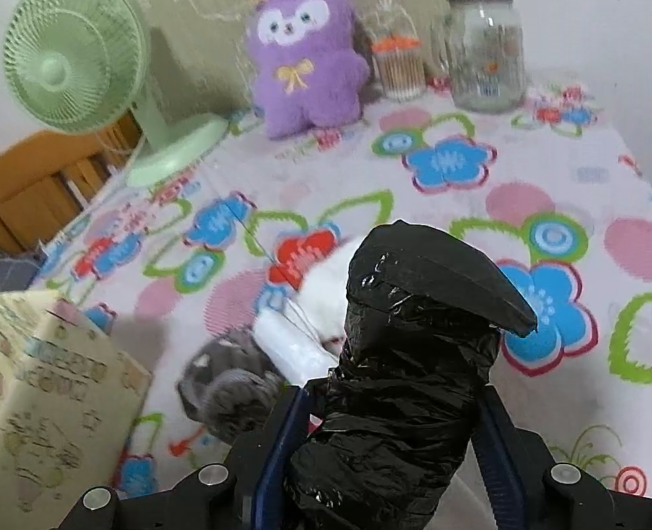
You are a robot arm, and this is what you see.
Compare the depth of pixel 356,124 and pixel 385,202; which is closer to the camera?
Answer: pixel 385,202
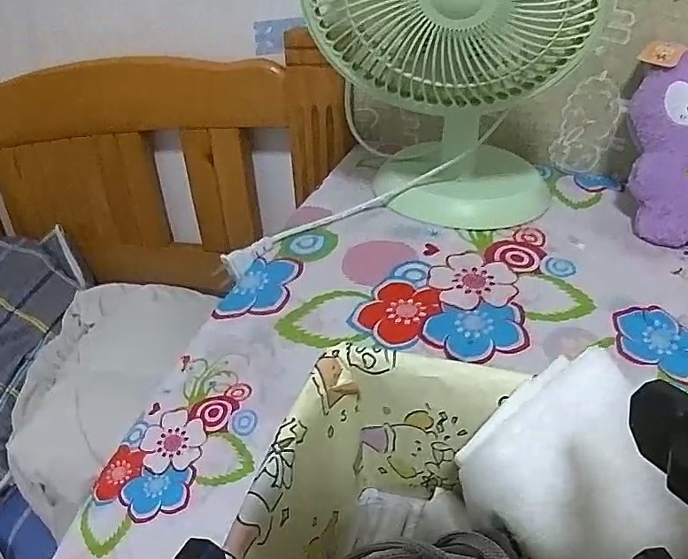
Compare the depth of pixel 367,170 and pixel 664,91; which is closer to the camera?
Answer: pixel 664,91
